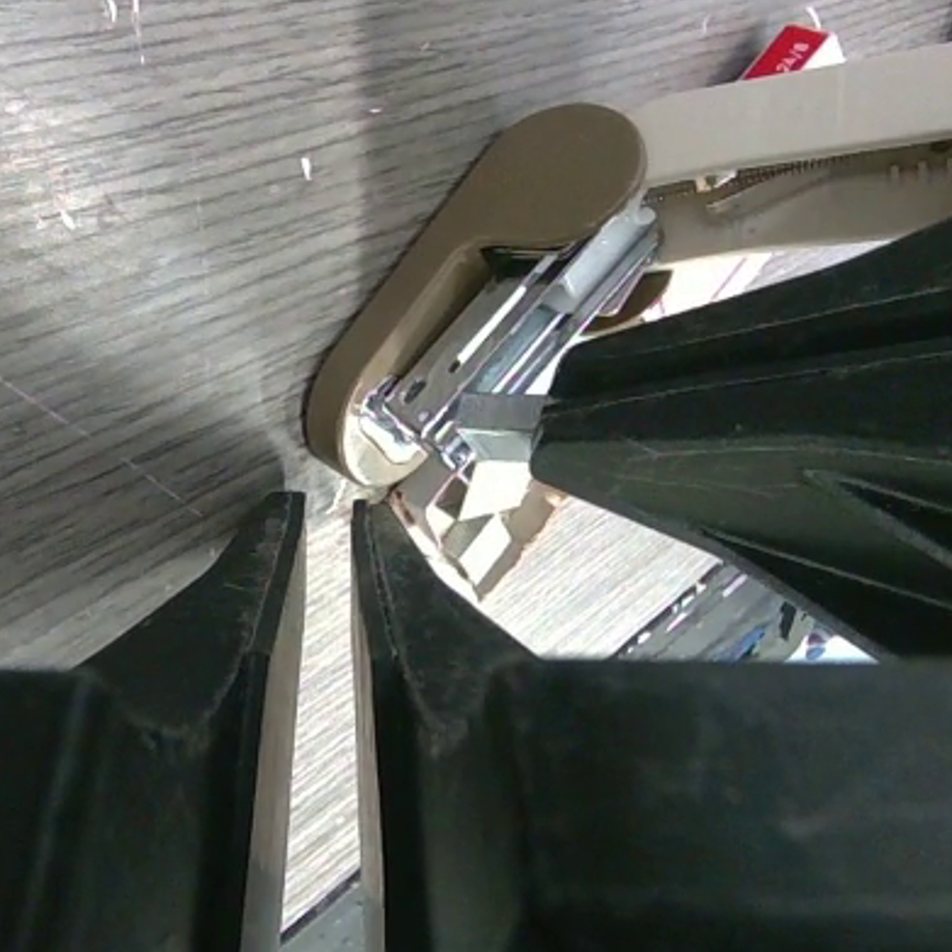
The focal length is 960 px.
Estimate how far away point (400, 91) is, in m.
0.131
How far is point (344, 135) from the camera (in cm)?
12.8
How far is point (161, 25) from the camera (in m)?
0.103
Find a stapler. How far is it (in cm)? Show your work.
Pixel: (592, 200)
Edge pixels: (341, 472), (932, 47)
Apparent size = √((932 - 341)² + (472 - 47)²) = 728 px
Actual size ≈ 9.8 cm
Depth = focal length · actual size / apparent size = 960 · 9.8 / 728 = 12.9 cm
